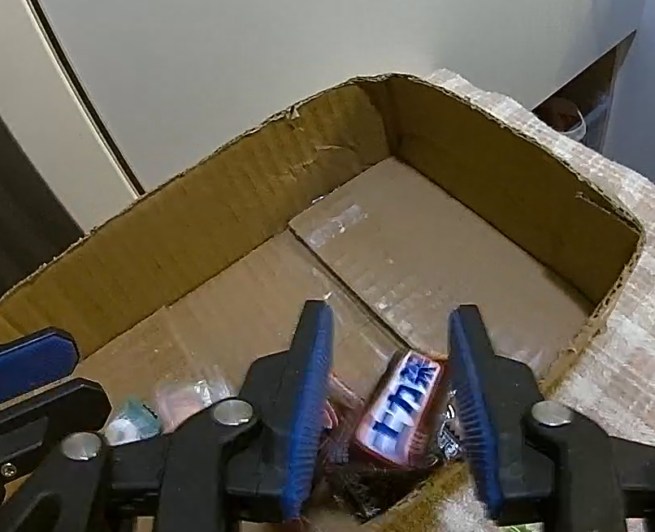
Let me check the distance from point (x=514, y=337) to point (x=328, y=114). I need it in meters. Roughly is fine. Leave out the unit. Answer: 0.14
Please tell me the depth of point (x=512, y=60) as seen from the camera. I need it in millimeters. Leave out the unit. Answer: 407
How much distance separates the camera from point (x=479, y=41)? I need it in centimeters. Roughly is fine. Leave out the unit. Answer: 36
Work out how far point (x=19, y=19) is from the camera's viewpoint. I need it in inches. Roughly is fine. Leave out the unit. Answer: 7
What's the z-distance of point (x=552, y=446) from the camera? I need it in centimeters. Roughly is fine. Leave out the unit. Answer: 7
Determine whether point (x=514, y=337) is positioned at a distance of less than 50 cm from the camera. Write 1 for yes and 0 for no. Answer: 1
